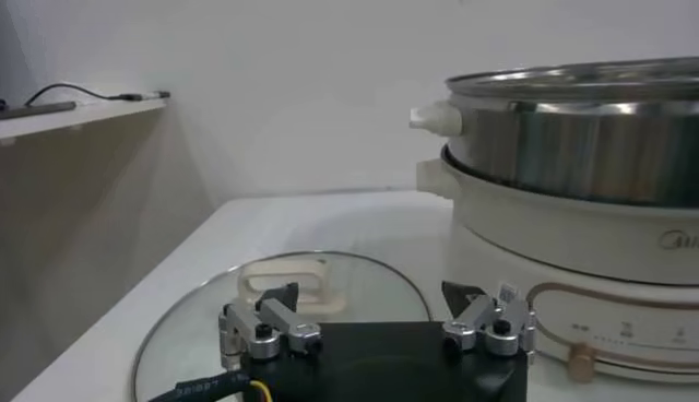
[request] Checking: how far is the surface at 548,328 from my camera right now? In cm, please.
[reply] 28.0
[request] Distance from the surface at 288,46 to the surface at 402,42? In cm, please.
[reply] 19.9
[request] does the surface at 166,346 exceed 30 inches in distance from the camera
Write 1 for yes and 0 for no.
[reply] 0
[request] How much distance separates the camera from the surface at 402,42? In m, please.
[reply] 0.614
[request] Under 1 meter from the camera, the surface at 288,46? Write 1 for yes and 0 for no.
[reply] 1
